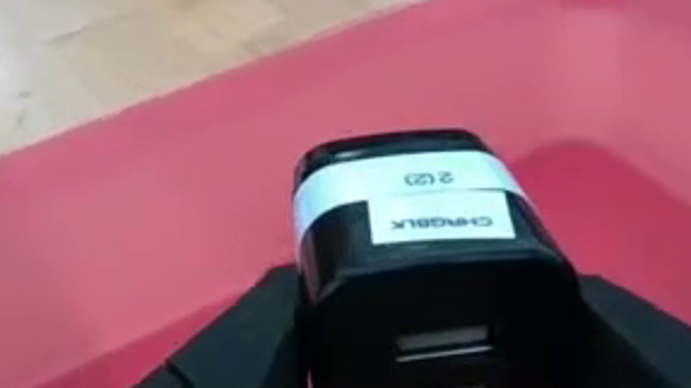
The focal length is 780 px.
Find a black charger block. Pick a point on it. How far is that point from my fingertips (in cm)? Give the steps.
Where the fingertips would meet: at (430, 297), depth ≈ 10.9 cm
Black charger block: at (429, 302), depth ≈ 8.9 cm
Forward = object depth - fingertip depth = 8.9 - 10.9 = -2.0 cm
Right of the fingertips ≈ -0.2 cm
Down from the fingertips ≈ -0.3 cm
Straight-line distance = √(forward² + right² + down²) = √((-2.0)² + (-0.2)² + (-0.3)²) = 2.0 cm
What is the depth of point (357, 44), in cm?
21.3
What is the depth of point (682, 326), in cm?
8.4
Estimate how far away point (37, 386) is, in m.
0.211
